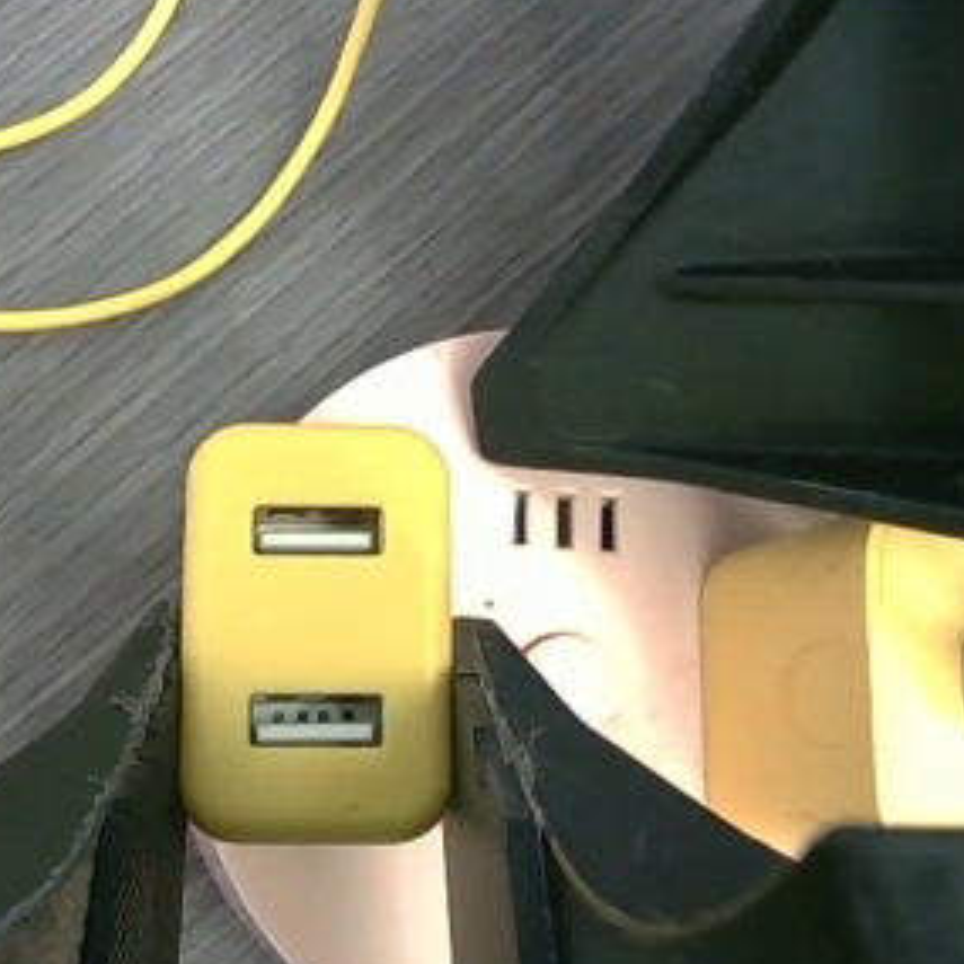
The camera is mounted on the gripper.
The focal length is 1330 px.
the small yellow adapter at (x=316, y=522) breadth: 2.6 cm.
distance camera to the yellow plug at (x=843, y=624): 15.1 cm.
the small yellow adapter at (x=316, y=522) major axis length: 3.9 cm.
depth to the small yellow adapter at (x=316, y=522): 12.9 cm.
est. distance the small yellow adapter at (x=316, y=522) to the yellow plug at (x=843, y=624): 6.4 cm.
